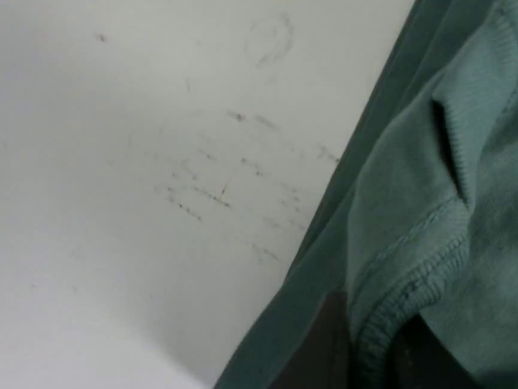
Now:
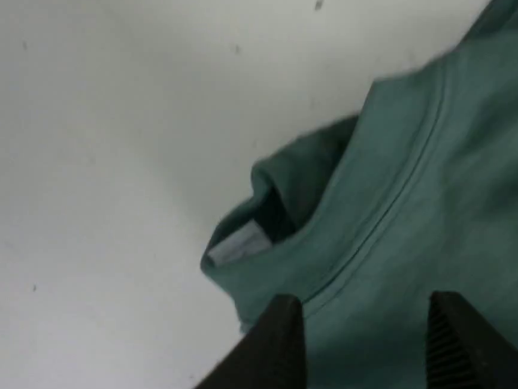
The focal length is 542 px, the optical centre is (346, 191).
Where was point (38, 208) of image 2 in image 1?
out of view
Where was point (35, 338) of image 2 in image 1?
out of view
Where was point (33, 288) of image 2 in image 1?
out of view
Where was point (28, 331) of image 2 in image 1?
out of view
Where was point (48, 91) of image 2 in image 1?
out of view
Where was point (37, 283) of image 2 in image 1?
out of view
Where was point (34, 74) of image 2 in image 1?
out of view
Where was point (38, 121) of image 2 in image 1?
out of view
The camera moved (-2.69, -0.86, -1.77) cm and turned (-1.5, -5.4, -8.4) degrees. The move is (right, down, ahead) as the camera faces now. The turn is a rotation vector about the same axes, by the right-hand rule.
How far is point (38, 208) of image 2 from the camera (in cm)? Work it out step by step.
Match in image 1: out of view, so can't triangulate
Depth by eye ≈ 31.9 cm
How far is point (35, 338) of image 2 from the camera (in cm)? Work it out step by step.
Match in image 1: out of view, so can't triangulate
Depth by eye ≈ 30.0 cm
